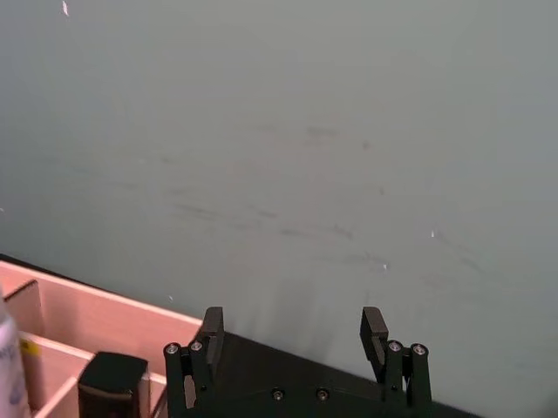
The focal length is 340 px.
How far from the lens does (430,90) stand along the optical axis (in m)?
0.319

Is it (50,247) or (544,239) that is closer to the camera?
(544,239)

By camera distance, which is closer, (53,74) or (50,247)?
(53,74)

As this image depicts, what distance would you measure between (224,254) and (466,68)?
0.330m

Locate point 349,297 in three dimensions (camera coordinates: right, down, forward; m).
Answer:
(0.088, 0.108, 0.418)

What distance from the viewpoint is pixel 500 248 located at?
0.354m

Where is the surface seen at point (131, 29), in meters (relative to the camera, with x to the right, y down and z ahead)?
(-0.157, -0.195, 0.368)

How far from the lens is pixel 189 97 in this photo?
1.246 ft

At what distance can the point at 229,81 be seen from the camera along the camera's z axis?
362 mm

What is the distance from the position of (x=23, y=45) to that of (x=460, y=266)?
568 mm

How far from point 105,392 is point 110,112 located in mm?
319

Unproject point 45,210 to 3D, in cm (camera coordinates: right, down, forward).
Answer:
(-33.4, 0.1, 49.2)

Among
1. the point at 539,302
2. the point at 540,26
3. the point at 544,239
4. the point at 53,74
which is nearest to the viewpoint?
the point at 540,26

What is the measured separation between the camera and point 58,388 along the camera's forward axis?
0.272 m

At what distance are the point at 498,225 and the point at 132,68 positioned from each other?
428 millimetres

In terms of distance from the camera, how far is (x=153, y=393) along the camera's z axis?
0.807ft

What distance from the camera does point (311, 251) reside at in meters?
0.409

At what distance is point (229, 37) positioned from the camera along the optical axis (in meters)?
0.347

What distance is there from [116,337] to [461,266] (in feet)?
1.171

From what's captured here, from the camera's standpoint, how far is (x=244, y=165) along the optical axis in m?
0.392

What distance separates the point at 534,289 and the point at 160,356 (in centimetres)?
38.5

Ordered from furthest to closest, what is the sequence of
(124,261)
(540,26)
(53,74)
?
(124,261) → (53,74) → (540,26)

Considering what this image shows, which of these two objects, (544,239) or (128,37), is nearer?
(544,239)
